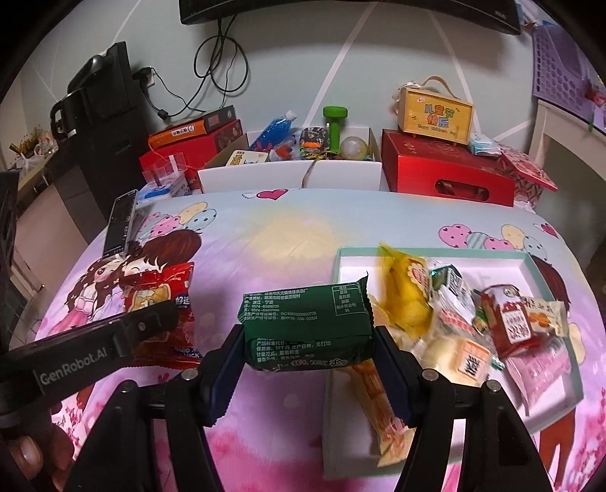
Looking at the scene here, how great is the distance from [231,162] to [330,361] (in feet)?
1.886

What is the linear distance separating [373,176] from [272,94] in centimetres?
45.9

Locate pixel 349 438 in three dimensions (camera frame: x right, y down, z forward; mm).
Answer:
(34, 139, 150)

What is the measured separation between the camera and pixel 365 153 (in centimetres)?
48.7

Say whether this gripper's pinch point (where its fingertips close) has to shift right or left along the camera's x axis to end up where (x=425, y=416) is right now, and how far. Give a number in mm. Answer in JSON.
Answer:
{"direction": "right", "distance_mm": 35}

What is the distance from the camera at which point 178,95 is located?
1.867ft

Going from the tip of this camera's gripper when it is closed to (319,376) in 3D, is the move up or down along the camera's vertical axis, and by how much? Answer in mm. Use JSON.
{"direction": "down", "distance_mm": 61}

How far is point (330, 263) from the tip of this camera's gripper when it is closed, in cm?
16.5

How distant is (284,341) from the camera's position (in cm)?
11.0

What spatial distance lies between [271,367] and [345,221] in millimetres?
272

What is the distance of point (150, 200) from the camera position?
1.656 ft

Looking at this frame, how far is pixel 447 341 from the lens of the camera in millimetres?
139

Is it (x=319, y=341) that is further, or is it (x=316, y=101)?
(x=316, y=101)

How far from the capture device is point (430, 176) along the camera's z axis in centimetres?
42.1

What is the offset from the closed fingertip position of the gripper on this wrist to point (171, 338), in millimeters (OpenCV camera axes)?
(-96, 14, 9)

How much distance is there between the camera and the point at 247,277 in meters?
0.281

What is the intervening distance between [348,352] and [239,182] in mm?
459

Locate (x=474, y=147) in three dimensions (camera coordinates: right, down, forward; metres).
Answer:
(0.444, -0.319, 0.440)

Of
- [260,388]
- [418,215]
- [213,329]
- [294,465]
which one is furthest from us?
[418,215]

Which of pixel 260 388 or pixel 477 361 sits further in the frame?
pixel 260 388

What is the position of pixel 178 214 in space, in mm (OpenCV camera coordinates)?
(-256, -106, 406)

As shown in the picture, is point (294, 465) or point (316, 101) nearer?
point (294, 465)

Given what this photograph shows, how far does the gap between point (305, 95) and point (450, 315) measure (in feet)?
2.316

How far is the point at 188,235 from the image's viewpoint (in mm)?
349

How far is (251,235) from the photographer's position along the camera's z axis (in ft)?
1.107

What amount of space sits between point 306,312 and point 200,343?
16.3 centimetres

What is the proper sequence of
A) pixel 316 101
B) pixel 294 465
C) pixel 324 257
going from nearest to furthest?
1. pixel 294 465
2. pixel 324 257
3. pixel 316 101
